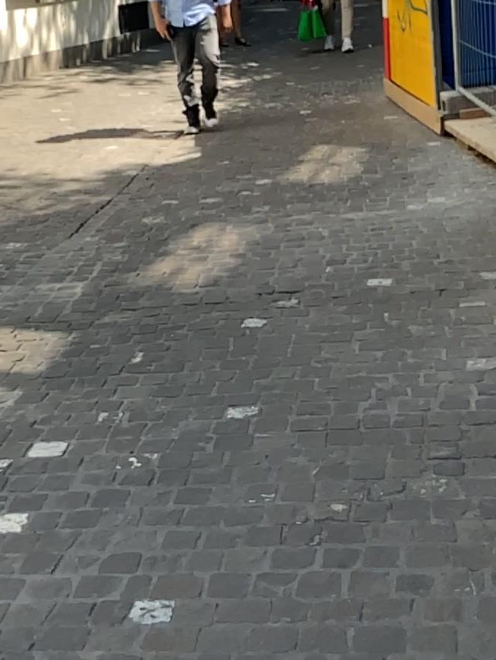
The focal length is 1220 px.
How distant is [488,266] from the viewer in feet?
16.0

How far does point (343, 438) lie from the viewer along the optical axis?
11.1ft

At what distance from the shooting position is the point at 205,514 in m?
3.03

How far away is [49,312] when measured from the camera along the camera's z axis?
4828 millimetres

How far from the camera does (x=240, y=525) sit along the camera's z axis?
9.69 ft

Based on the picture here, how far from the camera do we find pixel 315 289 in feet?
15.7

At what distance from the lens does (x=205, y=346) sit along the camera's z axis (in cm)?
424

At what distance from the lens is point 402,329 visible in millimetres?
4223

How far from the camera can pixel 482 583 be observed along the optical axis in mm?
2613
